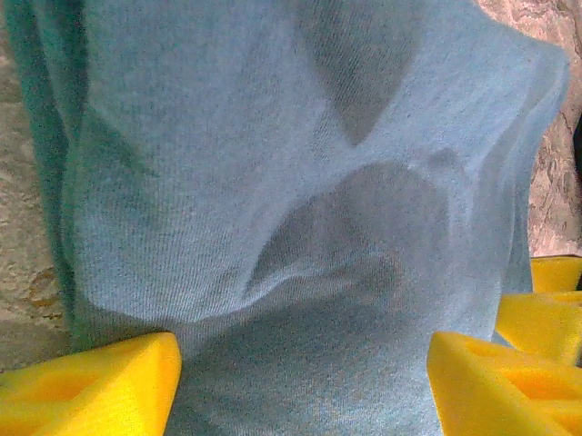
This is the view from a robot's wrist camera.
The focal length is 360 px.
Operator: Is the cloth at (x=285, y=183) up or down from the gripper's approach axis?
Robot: up
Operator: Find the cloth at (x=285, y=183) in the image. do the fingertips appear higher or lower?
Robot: lower
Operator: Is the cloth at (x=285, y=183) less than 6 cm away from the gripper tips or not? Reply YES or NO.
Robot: YES
